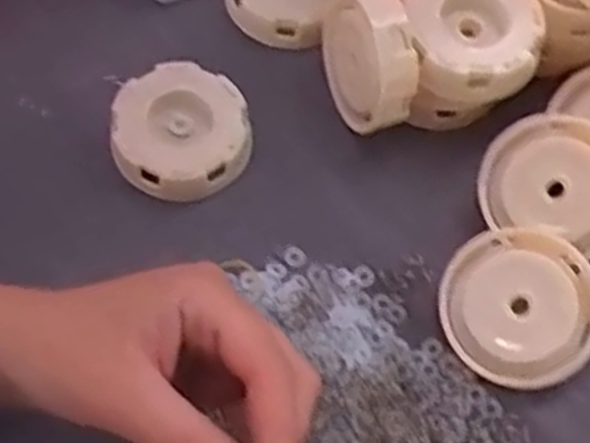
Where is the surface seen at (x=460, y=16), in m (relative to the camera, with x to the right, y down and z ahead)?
(0.078, -0.097, 0.437)

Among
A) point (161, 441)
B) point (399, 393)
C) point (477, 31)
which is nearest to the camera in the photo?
point (161, 441)

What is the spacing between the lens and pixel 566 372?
1.322 ft

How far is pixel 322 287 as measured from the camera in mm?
421

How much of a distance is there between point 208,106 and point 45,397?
188 mm

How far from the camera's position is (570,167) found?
428 mm

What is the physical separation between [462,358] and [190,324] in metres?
0.156

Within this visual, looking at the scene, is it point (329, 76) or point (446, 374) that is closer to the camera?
point (446, 374)

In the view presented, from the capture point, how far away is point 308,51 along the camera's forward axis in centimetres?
48.5

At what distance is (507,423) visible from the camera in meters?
0.397

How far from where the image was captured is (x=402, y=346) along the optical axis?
41.3cm

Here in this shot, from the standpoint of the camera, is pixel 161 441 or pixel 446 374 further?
pixel 446 374

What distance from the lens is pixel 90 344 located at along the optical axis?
0.303m

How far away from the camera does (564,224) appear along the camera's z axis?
429 mm

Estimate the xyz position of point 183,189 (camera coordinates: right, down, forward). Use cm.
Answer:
(-5.3, -1.5, 43.6)

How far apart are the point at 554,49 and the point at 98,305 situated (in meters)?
0.267

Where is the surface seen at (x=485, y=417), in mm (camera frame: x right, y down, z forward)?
(83, 85, 406)

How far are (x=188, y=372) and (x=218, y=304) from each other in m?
0.046

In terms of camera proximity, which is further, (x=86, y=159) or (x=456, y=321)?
(x=86, y=159)

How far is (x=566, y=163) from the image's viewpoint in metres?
0.427

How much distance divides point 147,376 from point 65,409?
1.21 inches

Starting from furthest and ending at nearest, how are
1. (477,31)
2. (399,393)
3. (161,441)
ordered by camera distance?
(477,31)
(399,393)
(161,441)
